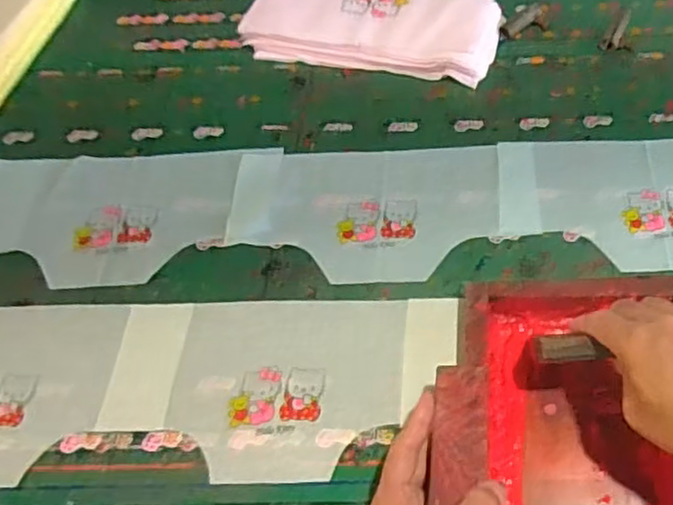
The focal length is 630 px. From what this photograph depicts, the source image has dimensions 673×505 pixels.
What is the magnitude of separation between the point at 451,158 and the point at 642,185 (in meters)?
0.214

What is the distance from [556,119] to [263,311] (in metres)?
0.389

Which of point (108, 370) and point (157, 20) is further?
point (157, 20)

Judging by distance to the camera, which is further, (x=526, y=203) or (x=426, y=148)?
(x=426, y=148)

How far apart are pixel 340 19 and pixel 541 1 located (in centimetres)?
26.9

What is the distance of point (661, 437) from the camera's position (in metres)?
0.375

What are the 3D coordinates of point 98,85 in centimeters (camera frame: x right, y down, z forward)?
(-29.1, -21.5, 88.6)

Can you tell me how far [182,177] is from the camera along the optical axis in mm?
768

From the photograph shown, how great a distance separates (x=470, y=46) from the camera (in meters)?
0.752

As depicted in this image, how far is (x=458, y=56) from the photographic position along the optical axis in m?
0.751

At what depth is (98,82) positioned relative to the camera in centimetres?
89.1

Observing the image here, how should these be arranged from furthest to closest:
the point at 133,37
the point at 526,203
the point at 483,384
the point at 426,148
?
the point at 133,37 > the point at 426,148 > the point at 526,203 > the point at 483,384

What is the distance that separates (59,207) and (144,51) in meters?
0.258

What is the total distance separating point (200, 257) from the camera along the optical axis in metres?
0.709

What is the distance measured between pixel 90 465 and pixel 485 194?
444mm

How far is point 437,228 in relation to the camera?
0.656 metres

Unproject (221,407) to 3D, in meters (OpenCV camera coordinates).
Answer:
(-0.096, 0.139, 0.612)

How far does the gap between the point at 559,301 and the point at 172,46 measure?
63.7 cm

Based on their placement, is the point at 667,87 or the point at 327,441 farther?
the point at 667,87

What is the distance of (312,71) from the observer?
824 mm

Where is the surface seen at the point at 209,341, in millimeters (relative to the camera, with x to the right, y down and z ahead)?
(-113, 83, 646)

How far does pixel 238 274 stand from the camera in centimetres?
68.4

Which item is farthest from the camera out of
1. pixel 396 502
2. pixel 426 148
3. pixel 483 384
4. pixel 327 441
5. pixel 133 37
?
pixel 133 37
